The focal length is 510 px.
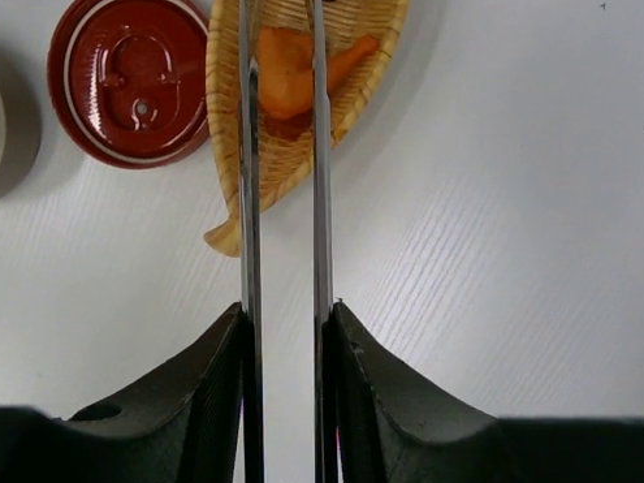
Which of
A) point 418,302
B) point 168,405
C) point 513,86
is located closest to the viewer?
point 168,405

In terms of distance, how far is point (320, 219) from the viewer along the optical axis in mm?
330

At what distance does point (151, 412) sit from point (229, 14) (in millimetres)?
272

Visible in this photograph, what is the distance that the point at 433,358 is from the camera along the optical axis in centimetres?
34.2

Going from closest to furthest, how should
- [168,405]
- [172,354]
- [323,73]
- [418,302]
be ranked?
[168,405]
[323,73]
[418,302]
[172,354]

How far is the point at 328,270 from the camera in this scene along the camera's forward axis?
1.102 ft

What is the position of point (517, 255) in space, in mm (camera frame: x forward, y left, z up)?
(326, -123, -9)

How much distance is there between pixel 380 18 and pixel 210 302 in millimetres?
211

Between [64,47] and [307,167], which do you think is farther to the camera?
[64,47]

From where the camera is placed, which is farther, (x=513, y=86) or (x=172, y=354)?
(x=172, y=354)

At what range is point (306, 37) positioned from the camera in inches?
11.38

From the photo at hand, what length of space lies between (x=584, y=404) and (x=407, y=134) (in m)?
0.209

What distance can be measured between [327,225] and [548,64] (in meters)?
0.163

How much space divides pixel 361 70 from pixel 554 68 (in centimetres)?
11.6

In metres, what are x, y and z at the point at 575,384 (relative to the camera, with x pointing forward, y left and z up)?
(0.335, -0.164, -0.093)

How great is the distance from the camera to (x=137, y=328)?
0.361m

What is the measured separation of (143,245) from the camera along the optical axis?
1.147ft

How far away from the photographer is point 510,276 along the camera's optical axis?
328mm

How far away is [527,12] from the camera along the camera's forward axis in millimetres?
302

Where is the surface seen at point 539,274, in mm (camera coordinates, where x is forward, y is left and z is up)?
(326, -137, -20)

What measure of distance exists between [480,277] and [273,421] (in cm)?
17.4

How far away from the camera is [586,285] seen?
325 millimetres

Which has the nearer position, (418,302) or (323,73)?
(323,73)
